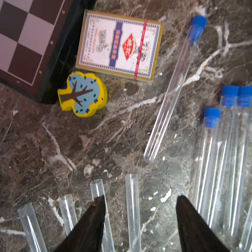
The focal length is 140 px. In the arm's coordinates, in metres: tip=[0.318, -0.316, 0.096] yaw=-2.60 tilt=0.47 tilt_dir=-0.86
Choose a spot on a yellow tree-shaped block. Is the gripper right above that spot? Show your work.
Yellow tree-shaped block: at (82, 95)
Spot straight below the gripper: (144, 166)
Error right in the picture ≈ -0.071 m
Error up in the picture ≈ 0.080 m
Picture right, in the arm's axes = (cos(yaw), sin(yaw)) = (cos(-2.60), sin(-2.60)) = (-0.857, -0.516)
Picture up, in the arm's axes = (-sin(yaw), cos(yaw)) = (0.516, -0.857)
Move = error right × picture right + error up × picture up = -0.071 × (-0.857, -0.516) + 0.080 × (0.516, -0.857) = (0.102, -0.032) m
New position = tip + move = (0.318, -0.316) + (0.102, -0.032) = (0.420, -0.348) m
Distance to move = √(0.102² + (-0.032)²) = 0.107 m
Lined up (within 0.02 m)? 0.107 ≥ 0.02, so no
